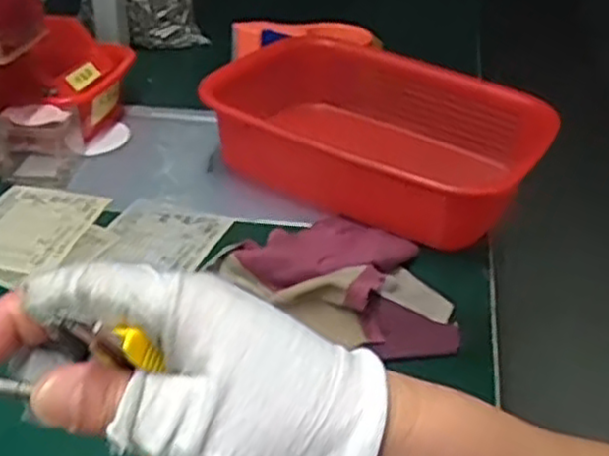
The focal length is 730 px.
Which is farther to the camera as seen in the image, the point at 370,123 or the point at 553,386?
the point at 553,386

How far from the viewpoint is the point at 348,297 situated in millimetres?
476

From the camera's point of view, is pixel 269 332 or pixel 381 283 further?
pixel 381 283

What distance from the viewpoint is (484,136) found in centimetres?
70.6

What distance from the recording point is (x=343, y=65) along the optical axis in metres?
0.762

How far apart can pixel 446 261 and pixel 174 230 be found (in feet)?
0.723

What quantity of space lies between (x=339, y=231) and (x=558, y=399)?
1443 mm

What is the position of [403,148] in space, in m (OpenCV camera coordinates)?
(0.104, -0.083, 0.762)

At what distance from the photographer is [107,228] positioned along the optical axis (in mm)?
600

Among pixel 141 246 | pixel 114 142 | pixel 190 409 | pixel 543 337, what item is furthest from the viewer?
pixel 543 337

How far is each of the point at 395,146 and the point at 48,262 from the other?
36.7cm

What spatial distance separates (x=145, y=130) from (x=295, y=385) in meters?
0.562

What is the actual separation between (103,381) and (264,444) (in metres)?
0.053

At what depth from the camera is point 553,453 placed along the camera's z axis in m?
0.293

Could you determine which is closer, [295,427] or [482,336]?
[295,427]

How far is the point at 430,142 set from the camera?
2.415ft

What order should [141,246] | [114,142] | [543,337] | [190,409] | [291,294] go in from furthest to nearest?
1. [543,337]
2. [114,142]
3. [141,246]
4. [291,294]
5. [190,409]

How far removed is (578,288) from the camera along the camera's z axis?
5.443 ft

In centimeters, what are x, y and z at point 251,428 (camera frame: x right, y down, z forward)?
(-1.6, 6.1, 22.2)

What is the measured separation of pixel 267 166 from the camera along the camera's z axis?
2.080 feet

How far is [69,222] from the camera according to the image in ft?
1.980

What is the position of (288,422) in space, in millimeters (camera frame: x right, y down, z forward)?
(-5, 60, 226)

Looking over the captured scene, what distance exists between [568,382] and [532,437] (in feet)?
5.216
